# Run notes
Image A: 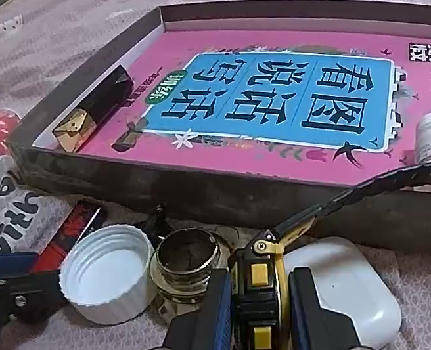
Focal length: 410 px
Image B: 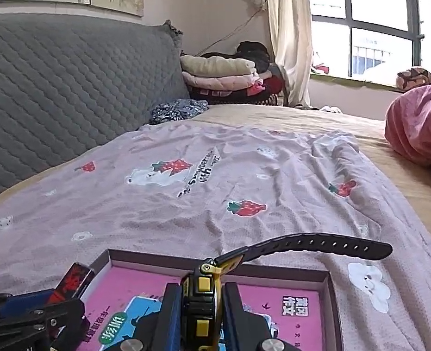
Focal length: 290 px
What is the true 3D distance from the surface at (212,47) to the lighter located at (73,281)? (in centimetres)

281.0 centimeters

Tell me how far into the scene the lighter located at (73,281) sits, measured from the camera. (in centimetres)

19.8 centimeters

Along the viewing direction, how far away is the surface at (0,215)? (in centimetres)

50.2 centimeters

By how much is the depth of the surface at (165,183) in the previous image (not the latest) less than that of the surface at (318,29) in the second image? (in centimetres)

281.0 centimeters

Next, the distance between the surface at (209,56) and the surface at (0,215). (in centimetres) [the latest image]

198.0 centimeters

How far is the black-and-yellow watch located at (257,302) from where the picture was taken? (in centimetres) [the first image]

10.7 centimeters

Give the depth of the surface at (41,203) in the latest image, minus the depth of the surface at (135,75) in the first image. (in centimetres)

21.9 centimeters

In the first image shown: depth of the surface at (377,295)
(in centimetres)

15.1 centimeters

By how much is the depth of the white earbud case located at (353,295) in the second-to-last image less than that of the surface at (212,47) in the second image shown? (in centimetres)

249.6 centimeters

